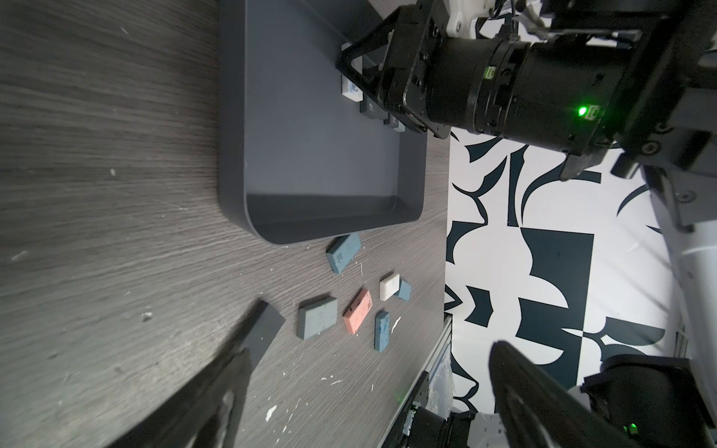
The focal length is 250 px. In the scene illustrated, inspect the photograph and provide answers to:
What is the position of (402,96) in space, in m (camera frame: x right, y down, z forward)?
(0.024, -0.072, 0.162)

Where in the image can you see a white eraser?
(351, 87)

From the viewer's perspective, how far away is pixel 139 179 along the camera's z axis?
0.13 metres

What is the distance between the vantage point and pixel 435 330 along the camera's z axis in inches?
24.32

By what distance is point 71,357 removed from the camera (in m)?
0.11

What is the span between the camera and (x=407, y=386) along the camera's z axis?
48.2cm

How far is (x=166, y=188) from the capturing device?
0.454 ft

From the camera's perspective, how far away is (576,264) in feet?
1.86

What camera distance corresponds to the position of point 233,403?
0.09 m

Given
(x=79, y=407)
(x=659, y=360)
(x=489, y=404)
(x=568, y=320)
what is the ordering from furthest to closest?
1. (x=489, y=404)
2. (x=568, y=320)
3. (x=659, y=360)
4. (x=79, y=407)

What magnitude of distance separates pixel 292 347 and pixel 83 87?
208 millimetres

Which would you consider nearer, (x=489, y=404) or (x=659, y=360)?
(x=659, y=360)

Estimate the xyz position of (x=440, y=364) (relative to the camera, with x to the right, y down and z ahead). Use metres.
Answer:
(0.201, 0.371, 0.663)

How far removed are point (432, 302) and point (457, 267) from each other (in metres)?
0.17

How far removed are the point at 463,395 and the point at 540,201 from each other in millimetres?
578

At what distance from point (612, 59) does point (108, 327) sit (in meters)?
0.27

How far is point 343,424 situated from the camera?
30.3 cm
